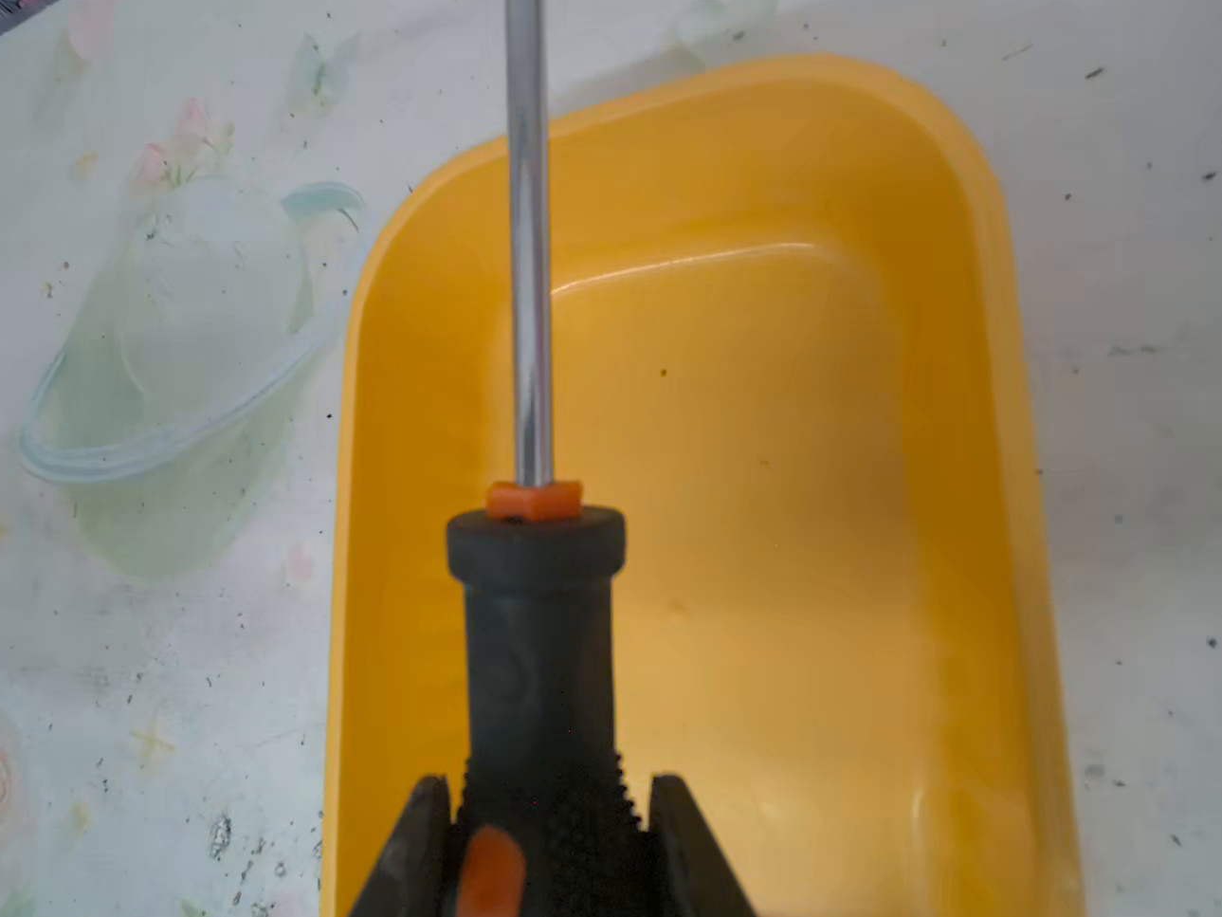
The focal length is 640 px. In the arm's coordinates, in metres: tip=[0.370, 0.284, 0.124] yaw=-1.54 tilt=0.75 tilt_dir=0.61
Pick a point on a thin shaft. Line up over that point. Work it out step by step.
Thin shaft: pixel (527, 120)
Going straight down, the gripper lands at: (545, 805)
Gap right in the image ≈ 0.008 m, ignoring height (the point only appears left of the landing spot because of the viewpoint)
Gap up in the image ≈ 0.089 m
Image right, in the arm's axes = (cos(yaw), sin(yaw)) = (cos(-1.54), sin(-1.54)) = (0.031, -1.000)
Image up, in the arm's axes = (-sin(yaw), cos(yaw)) = (1.000, 0.031)
Move = gap right × image right + gap up × image up = 0.008 × (0.031, -1.000) + 0.089 × (1.000, 0.031) = (0.089, -0.005) m
New position = tip + move = (0.370, 0.284) + (0.089, -0.005) = (0.459, 0.279) m
Length of the move = √(0.089² + (-0.005)²) = 0.089 m
Already lined up (within 0.02 m)? 0.089 ≥ 0.02, so no
